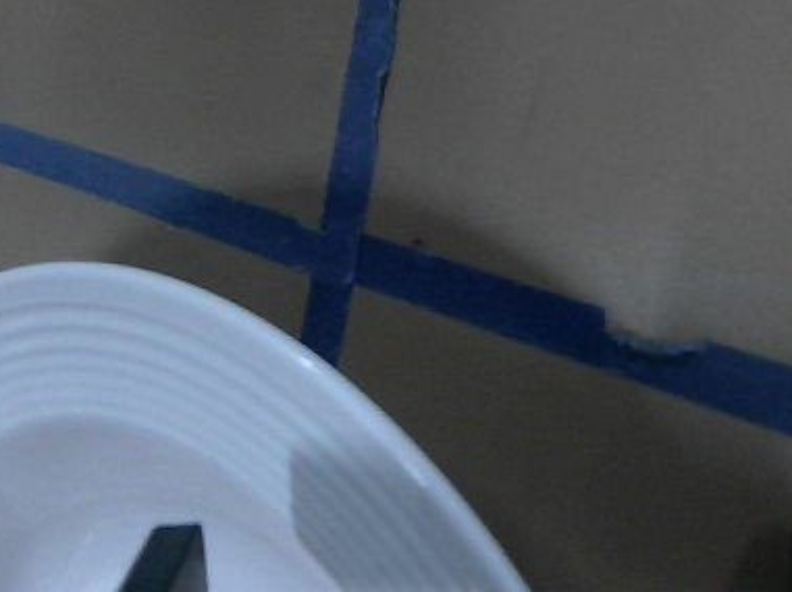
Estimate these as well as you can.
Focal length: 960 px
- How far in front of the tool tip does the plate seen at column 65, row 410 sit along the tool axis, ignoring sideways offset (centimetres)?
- about 2.8 cm
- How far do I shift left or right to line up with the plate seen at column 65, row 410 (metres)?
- left 0.081 m
